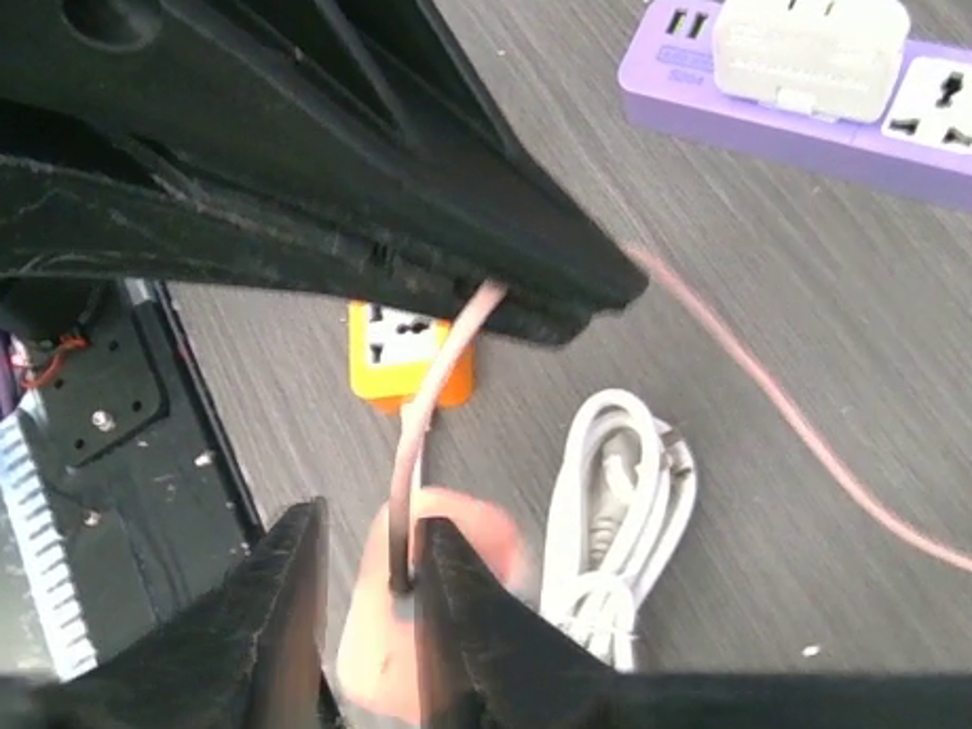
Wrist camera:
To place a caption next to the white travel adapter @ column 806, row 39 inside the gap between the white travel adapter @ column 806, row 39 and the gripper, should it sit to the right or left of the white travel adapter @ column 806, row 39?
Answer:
left
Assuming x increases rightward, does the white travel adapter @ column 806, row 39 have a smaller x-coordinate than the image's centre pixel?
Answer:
no
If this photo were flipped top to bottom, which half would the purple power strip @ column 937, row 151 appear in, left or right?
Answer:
right
